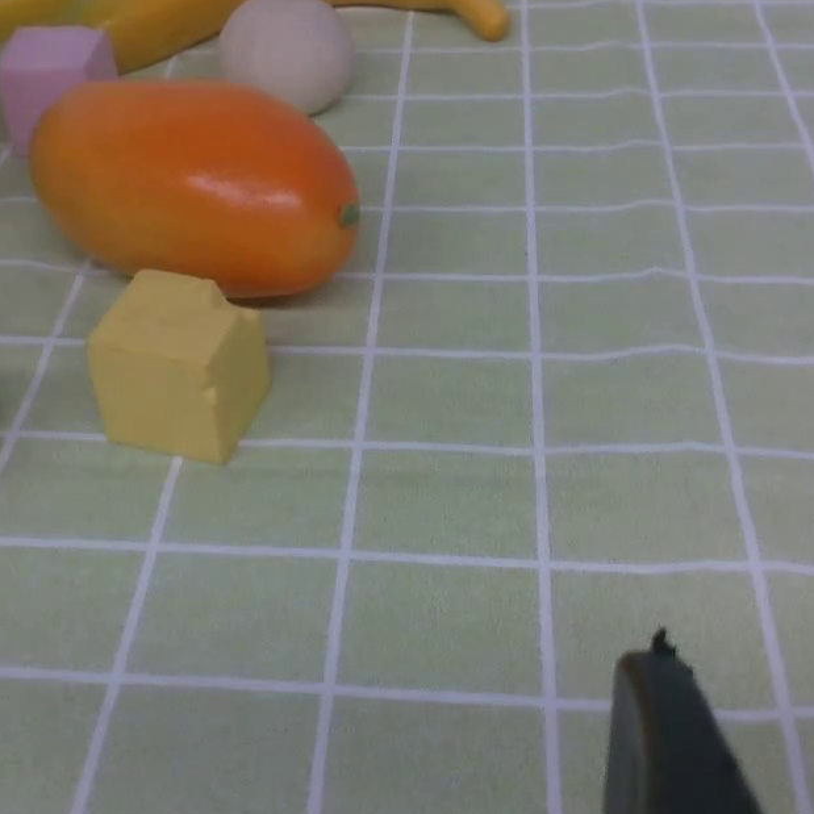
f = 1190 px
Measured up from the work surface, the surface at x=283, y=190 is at 1.7 in.
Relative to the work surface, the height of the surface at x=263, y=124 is 2.1 in.
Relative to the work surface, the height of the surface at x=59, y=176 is 1.4 in.
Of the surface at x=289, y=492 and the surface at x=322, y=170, the surface at x=322, y=170 is higher.
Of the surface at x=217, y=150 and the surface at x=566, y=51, the surface at x=566, y=51 is lower.
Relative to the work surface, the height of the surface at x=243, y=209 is 1.6 in.
